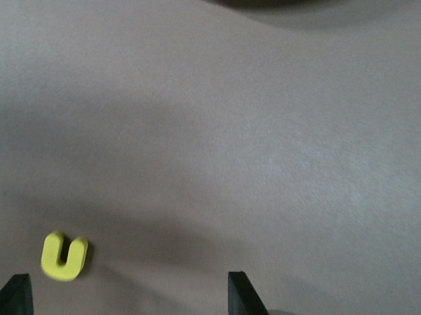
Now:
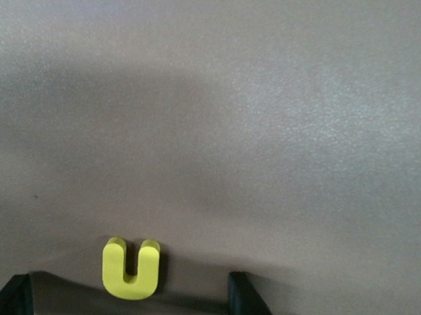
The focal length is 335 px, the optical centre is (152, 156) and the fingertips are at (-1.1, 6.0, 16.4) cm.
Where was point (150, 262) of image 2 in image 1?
[77, 254]
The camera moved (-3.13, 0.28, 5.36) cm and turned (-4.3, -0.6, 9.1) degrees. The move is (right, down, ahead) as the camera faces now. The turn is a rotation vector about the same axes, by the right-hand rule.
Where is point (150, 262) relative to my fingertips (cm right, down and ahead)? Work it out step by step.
In image 1: (77, 254)
Lens distortion: small
With the camera's turn undone = (77, 254) rotated by (4.3, 0.6, -9.1) degrees = (96, 237)
Disparity in x = 96 − 150 = -54 px
Pixels from centre = 96 − 152 = -56 px
Depth = (focal length × move right − pixels from centre × move ahead) ÷ disparity = (335 × (-3.13) − (-56) × 5.36) ÷ (-54) = (-1048.55 − (-300.16)) ÷ (-54) = -748.39 ÷ (-54) = 13.9 cm
Right of the camera = (x − centre x) × depth ÷ focal length = (150 − 152) × 13.9 ÷ 335 = -0.1 cm
Down from the camera = (y − centre y) × depth ÷ focal length = (262 − 156) × 13.9 ÷ 335 = 4.4 cm
From the fingertips = (right, down, depth) − fingertips = (-0.1, 4.4, 13.9) − (-1.1, 6.0, 16.4) = (1.0, -1.6, -2.5) cm
Between the fingers? no
